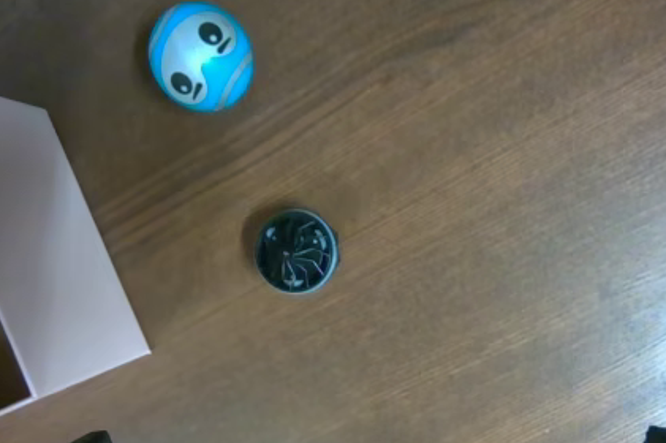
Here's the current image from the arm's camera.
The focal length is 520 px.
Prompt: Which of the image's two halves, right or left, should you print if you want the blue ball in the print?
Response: Left

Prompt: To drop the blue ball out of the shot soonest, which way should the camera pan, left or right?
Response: Right

